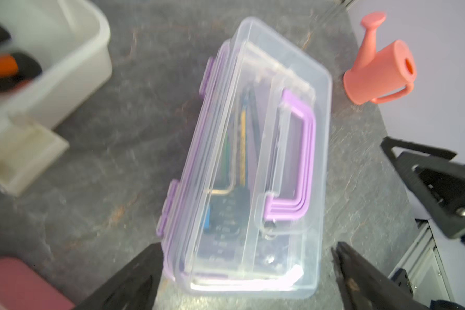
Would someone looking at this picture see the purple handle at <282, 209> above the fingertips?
Yes.
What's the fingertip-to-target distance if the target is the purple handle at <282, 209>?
88 millimeters.
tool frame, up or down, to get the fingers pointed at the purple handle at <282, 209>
Down.
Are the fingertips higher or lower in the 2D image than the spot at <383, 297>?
Higher.
